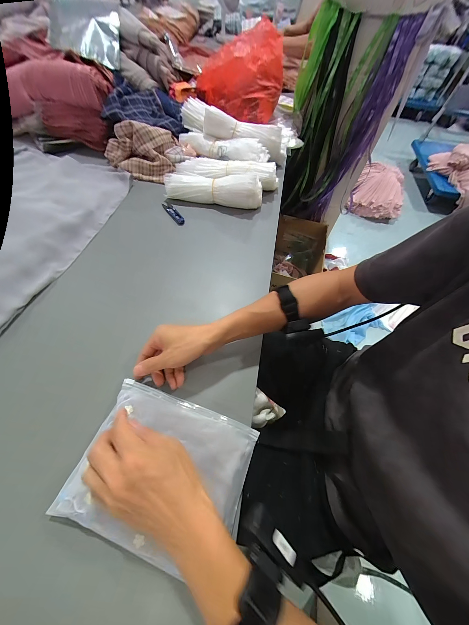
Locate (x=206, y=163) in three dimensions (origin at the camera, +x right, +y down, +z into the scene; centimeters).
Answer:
(-7.9, -42.1, 61.7)

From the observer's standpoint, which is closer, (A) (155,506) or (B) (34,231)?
(A) (155,506)

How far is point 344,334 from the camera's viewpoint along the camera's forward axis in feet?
3.852

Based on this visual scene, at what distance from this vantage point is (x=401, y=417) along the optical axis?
274 mm

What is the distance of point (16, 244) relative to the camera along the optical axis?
1.423 ft

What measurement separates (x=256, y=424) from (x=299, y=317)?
23.58 inches

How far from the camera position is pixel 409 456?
0.790 feet

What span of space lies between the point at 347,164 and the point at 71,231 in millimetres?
1193

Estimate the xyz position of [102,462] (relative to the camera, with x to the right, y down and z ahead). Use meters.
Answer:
(-0.137, 0.156, 0.228)

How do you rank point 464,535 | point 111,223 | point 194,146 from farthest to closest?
point 194,146
point 111,223
point 464,535

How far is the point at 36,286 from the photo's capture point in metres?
0.428

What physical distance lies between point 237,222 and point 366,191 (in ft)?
5.620

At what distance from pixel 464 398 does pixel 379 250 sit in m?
1.866

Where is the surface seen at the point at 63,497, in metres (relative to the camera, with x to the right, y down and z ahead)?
(-0.210, 0.228, 0.269)

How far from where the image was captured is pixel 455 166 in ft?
5.821

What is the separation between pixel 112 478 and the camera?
8.43 inches

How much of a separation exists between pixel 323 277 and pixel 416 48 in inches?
41.45

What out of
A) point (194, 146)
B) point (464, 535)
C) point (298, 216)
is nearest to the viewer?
point (464, 535)

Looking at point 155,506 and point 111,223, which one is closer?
point 155,506

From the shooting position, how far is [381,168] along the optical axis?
5.819ft

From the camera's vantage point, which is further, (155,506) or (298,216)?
(298,216)

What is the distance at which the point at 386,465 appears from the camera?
25.0 centimetres

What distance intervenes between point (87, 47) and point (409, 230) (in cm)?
207.3
